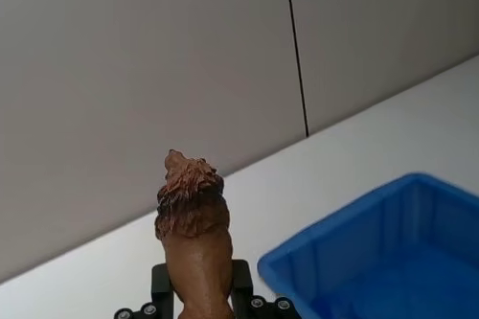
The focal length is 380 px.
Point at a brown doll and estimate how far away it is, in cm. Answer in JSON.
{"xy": [193, 221], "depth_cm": 16.3}
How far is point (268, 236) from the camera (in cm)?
41.5
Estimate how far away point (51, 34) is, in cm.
39.1
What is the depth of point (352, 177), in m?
0.470
